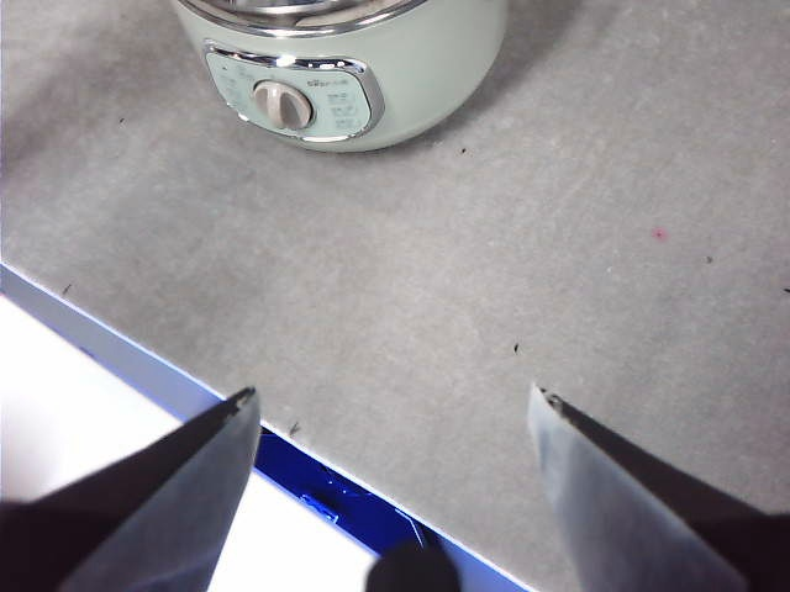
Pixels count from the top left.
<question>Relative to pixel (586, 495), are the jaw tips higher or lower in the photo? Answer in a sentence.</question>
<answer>In the photo, the jaw tips appear higher than pixel (586, 495).</answer>
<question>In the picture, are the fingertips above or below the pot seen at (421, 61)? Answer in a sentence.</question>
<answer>The fingertips appear below the pot seen at (421, 61) in the picture.</answer>
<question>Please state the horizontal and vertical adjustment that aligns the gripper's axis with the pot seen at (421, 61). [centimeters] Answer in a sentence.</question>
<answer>Aligning the claw with the pot seen at (421, 61) in the gripper's frame takes 1.1cm to the right and 8.3cm up.</answer>
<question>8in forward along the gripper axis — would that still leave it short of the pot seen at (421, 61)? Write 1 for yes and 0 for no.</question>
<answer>1</answer>
